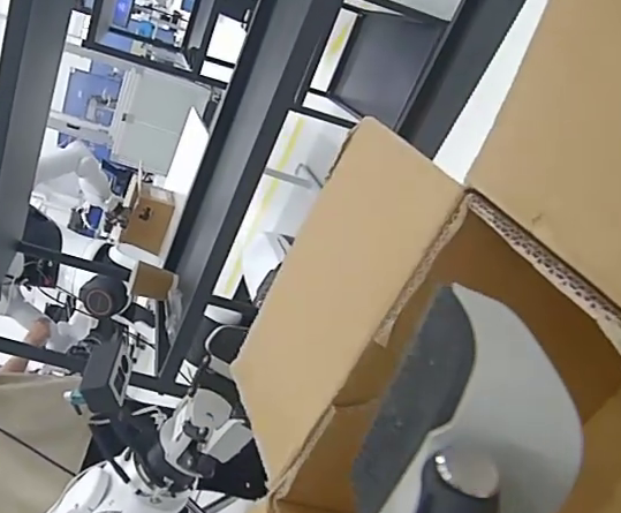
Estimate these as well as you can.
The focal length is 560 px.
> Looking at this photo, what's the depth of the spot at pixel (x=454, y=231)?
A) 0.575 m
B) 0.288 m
B) 0.288 m
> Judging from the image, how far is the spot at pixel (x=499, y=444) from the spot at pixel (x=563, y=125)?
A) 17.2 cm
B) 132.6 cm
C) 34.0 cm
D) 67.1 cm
A) 17.2 cm
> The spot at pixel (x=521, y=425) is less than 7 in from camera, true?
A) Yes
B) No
A) Yes
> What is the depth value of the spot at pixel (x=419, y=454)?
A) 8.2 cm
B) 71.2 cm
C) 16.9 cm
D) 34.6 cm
A) 8.2 cm
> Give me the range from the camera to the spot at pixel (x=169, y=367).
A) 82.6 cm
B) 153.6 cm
A) 82.6 cm
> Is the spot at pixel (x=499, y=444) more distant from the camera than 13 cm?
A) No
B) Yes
A) No
